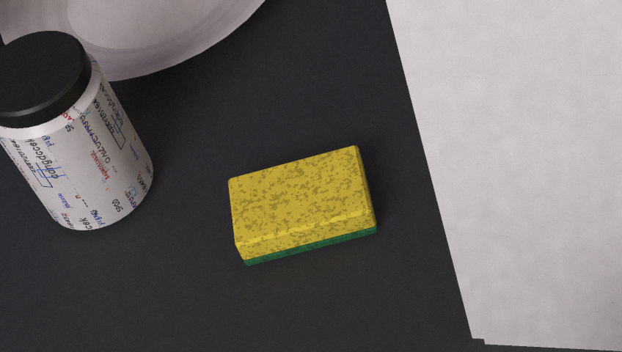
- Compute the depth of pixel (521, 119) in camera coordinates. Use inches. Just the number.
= 19.0
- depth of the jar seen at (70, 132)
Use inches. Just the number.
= 27.4
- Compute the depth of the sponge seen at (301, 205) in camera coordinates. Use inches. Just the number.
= 27.8
